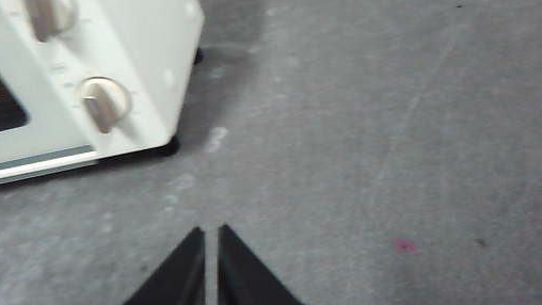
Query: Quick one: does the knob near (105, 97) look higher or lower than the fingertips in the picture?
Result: higher
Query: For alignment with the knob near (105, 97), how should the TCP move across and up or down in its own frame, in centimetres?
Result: left by 7.2 cm, then down by 2.9 cm
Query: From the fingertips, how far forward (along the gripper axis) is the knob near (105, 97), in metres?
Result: roughly 0.210 m
